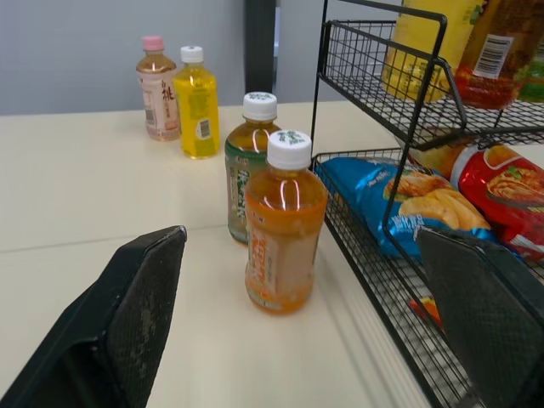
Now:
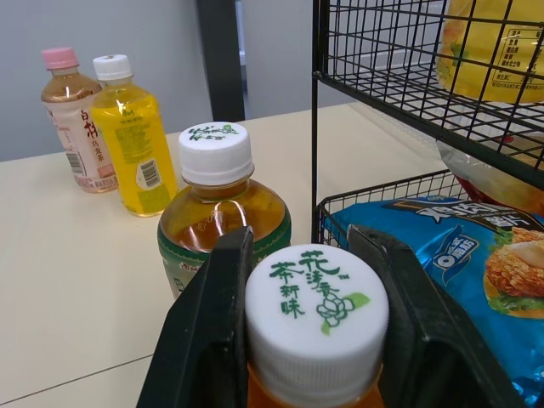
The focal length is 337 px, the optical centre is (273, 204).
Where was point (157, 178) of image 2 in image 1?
[208, 132]
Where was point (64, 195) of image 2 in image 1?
[137, 139]
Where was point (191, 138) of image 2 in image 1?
[250, 97]
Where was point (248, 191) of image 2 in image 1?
[272, 128]
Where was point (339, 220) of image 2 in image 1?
[324, 166]
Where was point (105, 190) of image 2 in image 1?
[166, 140]
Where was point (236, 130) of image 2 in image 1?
[271, 97]
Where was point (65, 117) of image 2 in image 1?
[150, 84]
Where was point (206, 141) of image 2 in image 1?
[257, 99]
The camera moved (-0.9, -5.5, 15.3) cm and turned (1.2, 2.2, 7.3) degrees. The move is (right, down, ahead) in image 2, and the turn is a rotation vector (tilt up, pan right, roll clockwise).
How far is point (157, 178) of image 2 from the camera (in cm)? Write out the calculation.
Match in image 1: (208, 132)
Lens distortion: small
Corrected for the turn = (208, 132) rotated by (-1.2, -2.2, -7.3) degrees = (187, 148)
Disparity in x = 187 - 157 = 30 px
Pixels from centre = 187 - 273 = -86 px
Depth = (focal length × move right - pixels from centre × move ahead) / disparity = (337 × (-0.9) - (-86) × 15.3) / 30 = (-303.3 - (-1315.8)) / 30 = 1012.5 / 30 = 33.8 cm
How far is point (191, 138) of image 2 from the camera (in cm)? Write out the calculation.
Match in image 1: (250, 97)
Lens distortion: small
Corrected for the turn = (250, 97) rotated by (-1.2, -2.2, -7.3) degrees = (224, 109)
Disparity in x = 224 - 191 = 33 px
Pixels from centre = 224 - 273 = -49 px
Depth = (focal length × move right - pixels from centre × move ahead) / disparity = (337 × (-0.9) - (-49) × 15.3) / 33 = (-303.3 - (-749.7)) / 33 = 446.4 / 33 = 13.5 cm
